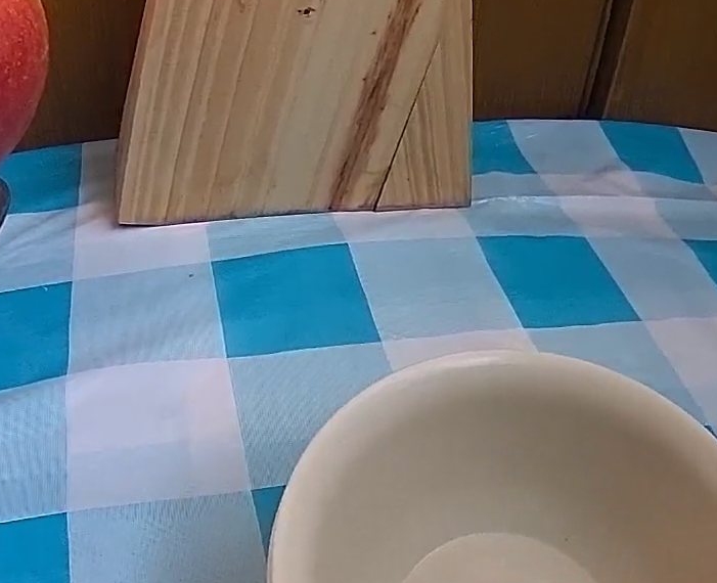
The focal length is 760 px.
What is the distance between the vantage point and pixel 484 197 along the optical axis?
1.181ft

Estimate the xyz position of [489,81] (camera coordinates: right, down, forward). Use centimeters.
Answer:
(7.0, -11.8, 40.6)

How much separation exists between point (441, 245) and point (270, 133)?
0.281 ft

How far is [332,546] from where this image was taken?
150 millimetres

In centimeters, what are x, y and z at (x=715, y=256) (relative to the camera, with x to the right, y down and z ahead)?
(17.5, -2.5, 35.0)

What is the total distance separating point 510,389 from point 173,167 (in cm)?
18.8

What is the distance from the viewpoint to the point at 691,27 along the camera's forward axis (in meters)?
0.396

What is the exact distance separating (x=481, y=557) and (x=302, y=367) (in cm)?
10.6

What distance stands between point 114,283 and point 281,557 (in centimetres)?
18.5

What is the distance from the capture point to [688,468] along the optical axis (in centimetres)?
16.4

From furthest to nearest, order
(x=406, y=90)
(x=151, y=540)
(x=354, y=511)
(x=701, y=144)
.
(x=701, y=144)
(x=406, y=90)
(x=151, y=540)
(x=354, y=511)

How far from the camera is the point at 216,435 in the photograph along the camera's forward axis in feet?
0.776

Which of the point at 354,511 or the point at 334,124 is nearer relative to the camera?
the point at 354,511

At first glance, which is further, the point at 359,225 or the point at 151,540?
the point at 359,225

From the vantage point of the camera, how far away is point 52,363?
25.6cm

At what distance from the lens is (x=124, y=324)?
273 mm

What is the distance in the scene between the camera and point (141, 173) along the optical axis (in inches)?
12.02

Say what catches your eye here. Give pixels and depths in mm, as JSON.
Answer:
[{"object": "blue-and-white checked tablecloth", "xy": [99, 423], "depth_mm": 236}, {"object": "wooden knife block", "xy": [322, 2], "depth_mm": 278}]
